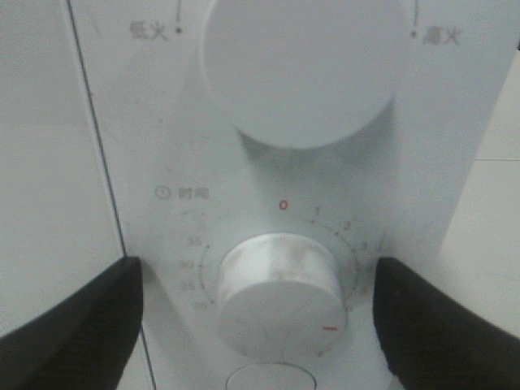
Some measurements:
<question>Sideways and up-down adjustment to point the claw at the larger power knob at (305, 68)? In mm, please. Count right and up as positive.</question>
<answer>[+7, +65]</answer>
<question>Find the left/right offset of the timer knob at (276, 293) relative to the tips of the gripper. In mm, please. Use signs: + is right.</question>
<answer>+4</answer>
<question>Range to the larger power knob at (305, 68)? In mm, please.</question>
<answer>72</answer>
